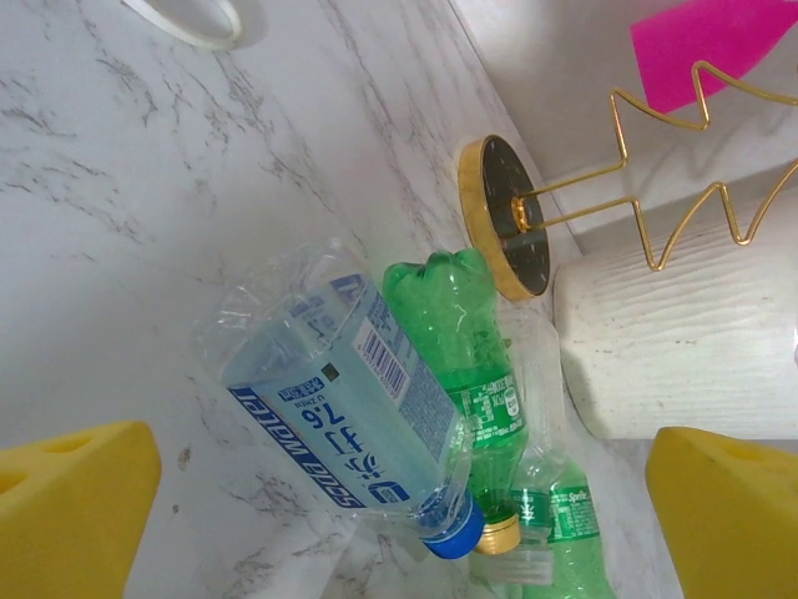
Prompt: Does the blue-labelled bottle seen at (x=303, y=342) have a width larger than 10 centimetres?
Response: No.

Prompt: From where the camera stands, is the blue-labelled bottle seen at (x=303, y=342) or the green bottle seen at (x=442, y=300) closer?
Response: blue-labelled bottle

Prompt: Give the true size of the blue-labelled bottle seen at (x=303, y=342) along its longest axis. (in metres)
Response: 0.156

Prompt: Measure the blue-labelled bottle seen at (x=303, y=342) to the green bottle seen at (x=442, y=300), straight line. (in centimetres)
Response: 11.0

